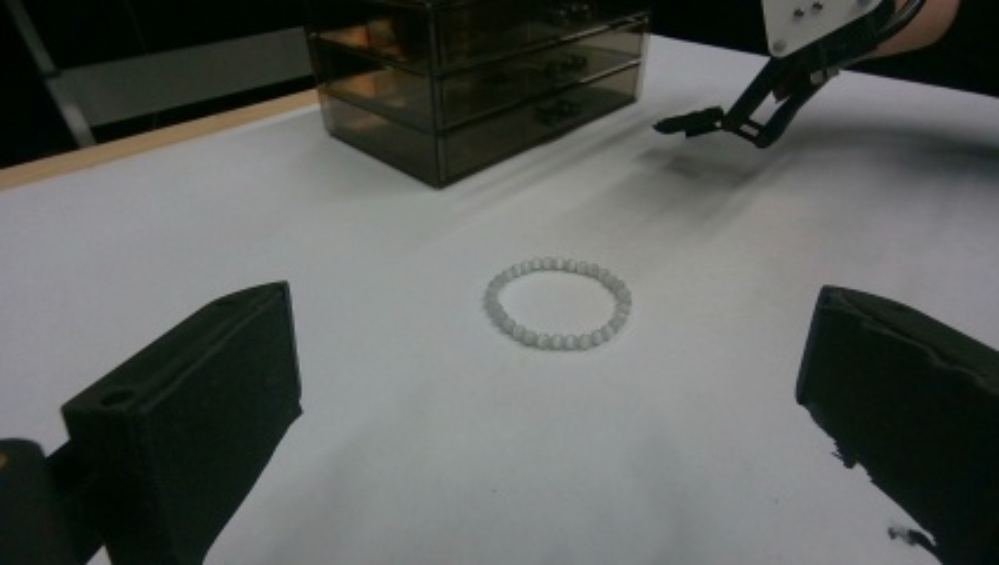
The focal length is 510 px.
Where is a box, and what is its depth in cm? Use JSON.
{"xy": [455, 81], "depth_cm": 29.5}
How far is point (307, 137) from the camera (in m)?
0.388
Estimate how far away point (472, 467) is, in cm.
17.1
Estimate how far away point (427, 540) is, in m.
0.152
